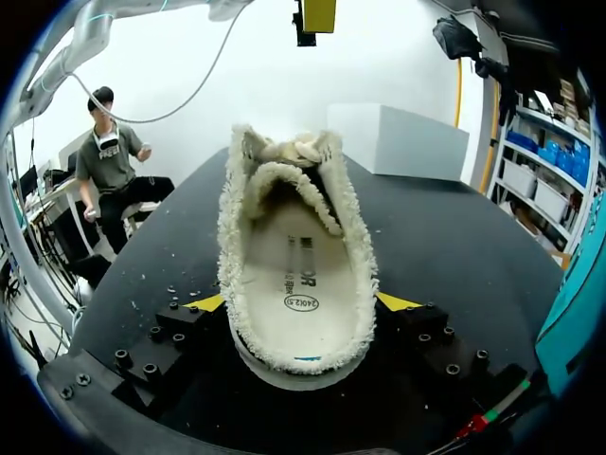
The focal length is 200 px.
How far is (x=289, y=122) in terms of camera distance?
1.404 m

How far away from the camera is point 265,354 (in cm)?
6.5

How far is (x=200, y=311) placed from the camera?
0.077 m

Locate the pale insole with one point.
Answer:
[297, 275]

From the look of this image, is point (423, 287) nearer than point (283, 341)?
No

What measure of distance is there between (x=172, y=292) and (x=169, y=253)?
52 millimetres

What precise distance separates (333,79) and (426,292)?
5.330 ft

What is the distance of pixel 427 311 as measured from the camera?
2.81 inches

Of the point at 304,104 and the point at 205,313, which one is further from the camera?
the point at 304,104

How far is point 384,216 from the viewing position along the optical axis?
232mm

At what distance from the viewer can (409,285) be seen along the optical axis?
0.139 m

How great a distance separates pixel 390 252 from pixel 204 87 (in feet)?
5.559

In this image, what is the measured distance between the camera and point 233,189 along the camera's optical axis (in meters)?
0.095

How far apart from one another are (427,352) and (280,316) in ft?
0.217

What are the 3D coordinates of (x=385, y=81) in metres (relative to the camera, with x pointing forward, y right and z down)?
(1.245, 0.668, -1.186)

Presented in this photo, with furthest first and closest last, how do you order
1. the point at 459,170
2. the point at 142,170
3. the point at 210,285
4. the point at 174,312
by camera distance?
the point at 142,170 > the point at 459,170 > the point at 210,285 > the point at 174,312

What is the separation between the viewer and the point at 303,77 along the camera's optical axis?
1216 mm

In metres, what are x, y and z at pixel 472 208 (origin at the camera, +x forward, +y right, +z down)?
(0.278, 0.317, -0.032)
